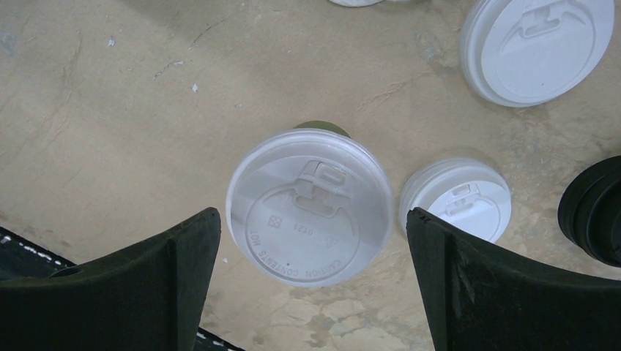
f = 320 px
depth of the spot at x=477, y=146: 0.260 m
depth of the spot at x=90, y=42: 0.246 m
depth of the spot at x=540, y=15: 0.192 m
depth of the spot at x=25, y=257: 0.323 m
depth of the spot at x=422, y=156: 0.266 m
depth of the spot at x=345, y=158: 0.149 m
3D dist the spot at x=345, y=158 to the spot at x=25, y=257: 0.368 m
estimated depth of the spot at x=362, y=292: 0.320 m
